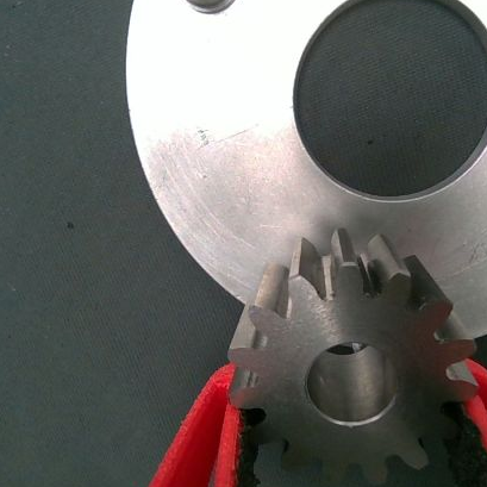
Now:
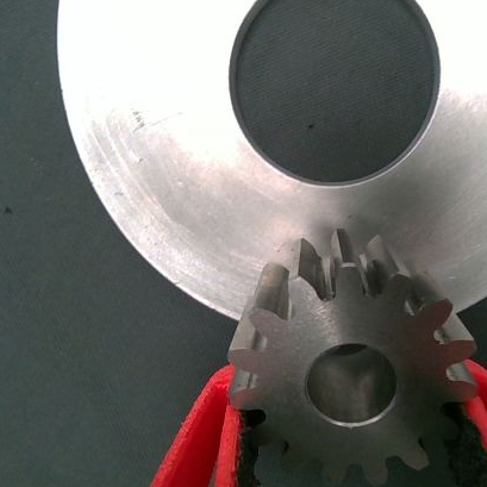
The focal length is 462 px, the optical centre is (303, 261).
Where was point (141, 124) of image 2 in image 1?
[205, 142]
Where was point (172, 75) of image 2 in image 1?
[237, 94]
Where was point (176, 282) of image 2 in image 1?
[236, 295]
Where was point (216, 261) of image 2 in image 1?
hidden
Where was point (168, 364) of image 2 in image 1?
hidden
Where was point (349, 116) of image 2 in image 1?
[408, 131]
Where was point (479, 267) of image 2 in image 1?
out of view
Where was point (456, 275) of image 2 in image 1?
out of view
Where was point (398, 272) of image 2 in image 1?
on the gripper
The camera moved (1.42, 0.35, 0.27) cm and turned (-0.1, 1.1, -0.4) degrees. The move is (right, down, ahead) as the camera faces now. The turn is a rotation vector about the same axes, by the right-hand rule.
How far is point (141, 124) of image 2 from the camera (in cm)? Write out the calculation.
Match in image 1: (205, 142)
Lens distortion: small
Corrected for the turn = (205, 142) rotated by (0.1, -1.1, 0.4) degrees = (196, 140)
Parallax in x = 196 − 141 = 55 px
Pixels from centre = 196 − 303 = -107 px
Depth = (focal length × move right − pixels from centre × move ahead) / parallax = (462 × 1.42 − (-107) × 0.27) / 55 = (656.04 − (-28.89)) / 55 = 684.93 / 55 = 12.5 cm
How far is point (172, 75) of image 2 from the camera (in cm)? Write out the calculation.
Match in image 1: (237, 94)
Lens distortion: small
Corrected for the turn = (237, 94) rotated by (0.1, -1.1, 0.4) degrees = (229, 92)
Parallax in x = 229 − 172 = 57 px
Pixels from centre = 229 − 303 = -74 px
Depth = (focal length × move right − pixels from centre × move ahead) / parallax = (462 × 1.42 − (-74) × 0.27) / 57 = (656.04 − (-19.98)) / 57 = 676.02 / 57 = 11.9 cm
